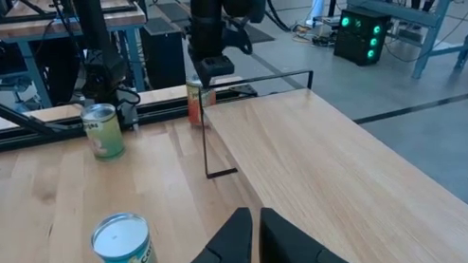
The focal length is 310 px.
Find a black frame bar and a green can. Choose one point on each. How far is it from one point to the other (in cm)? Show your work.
Black frame bar: pixel (211, 175), depth ≈ 59.6 cm
Green can: pixel (100, 120), depth ≈ 59.1 cm
Gap in the image plane ≈ 23.9 cm
Depth gap = 59.6 - 59.1 = 0.5 cm
Straight-line distance = √(gap in the image plane² + depth gap²) = √(23.9² + 0.5²) = 23.9 cm
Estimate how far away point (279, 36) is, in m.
4.324
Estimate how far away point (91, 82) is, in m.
0.665
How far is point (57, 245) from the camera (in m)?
0.474
